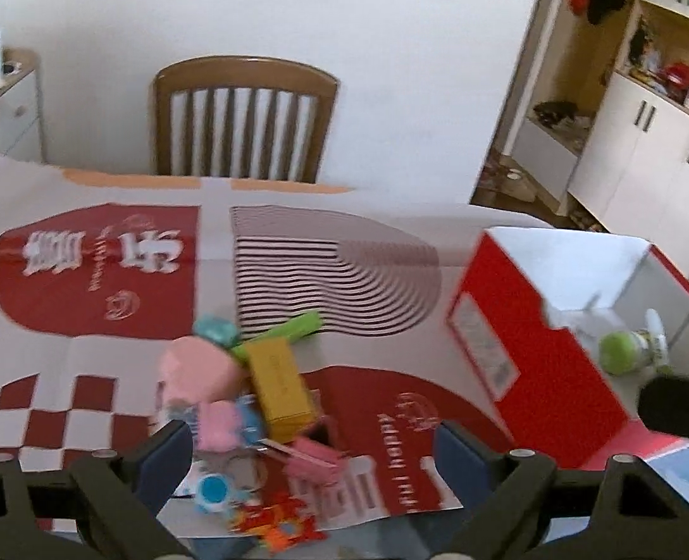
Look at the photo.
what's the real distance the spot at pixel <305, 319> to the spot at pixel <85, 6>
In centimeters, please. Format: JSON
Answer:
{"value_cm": 103.2}
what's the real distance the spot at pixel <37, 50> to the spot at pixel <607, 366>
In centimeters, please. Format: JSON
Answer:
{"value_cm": 132.0}
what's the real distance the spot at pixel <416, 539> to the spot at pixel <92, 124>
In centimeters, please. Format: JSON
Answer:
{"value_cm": 121.1}
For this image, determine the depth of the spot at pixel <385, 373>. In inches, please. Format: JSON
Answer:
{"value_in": 15.3}
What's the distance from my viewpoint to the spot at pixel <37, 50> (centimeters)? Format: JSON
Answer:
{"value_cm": 90.2}
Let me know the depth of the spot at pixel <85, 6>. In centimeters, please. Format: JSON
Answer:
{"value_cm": 87.9}
